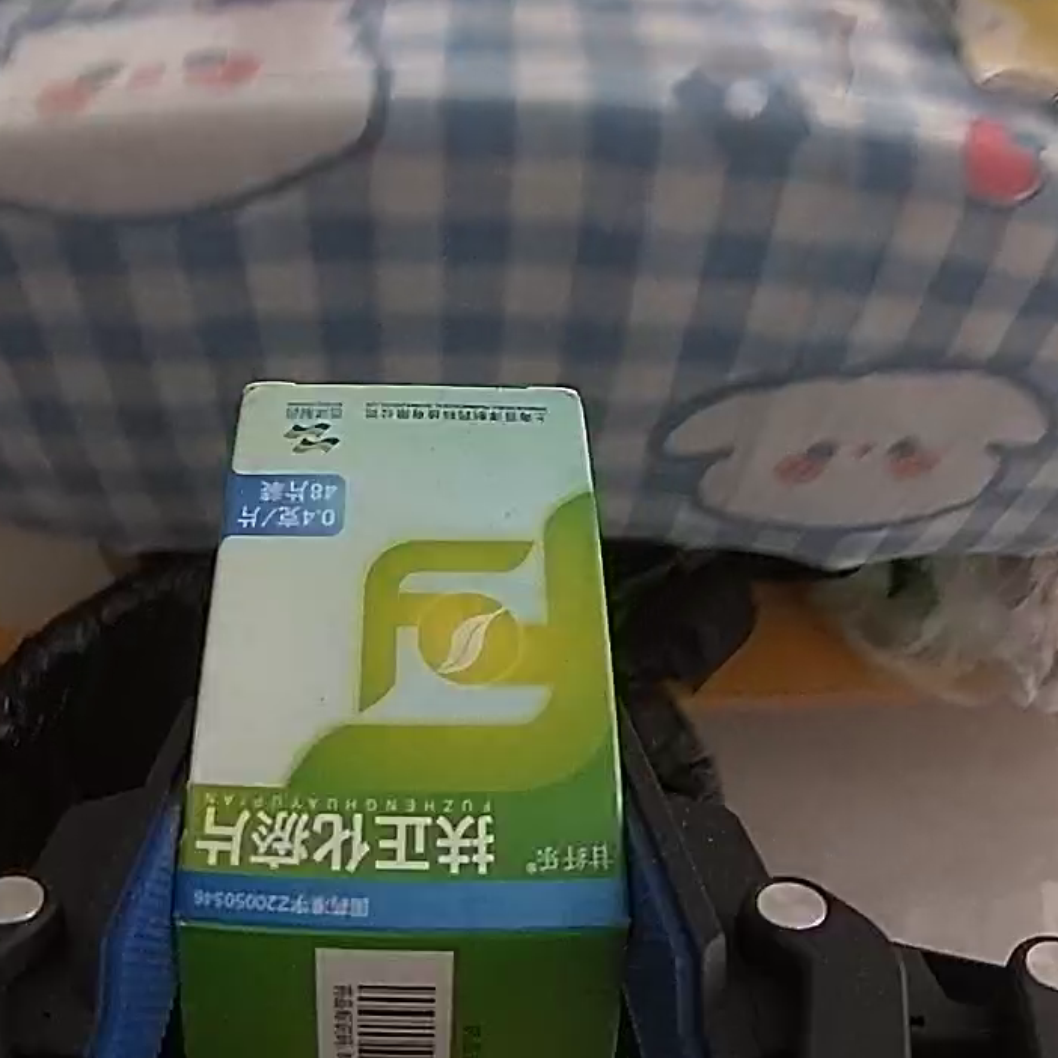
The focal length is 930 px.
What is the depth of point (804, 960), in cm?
6.8
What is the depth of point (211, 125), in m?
0.180
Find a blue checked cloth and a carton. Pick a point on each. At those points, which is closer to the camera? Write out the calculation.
Blue checked cloth: pixel (642, 151), depth ≈ 17.8 cm
Carton: pixel (400, 912), depth ≈ 8.9 cm
Comparison: 8.9 < 17.8
Closer to the camera: carton
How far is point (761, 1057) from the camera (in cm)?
6.2
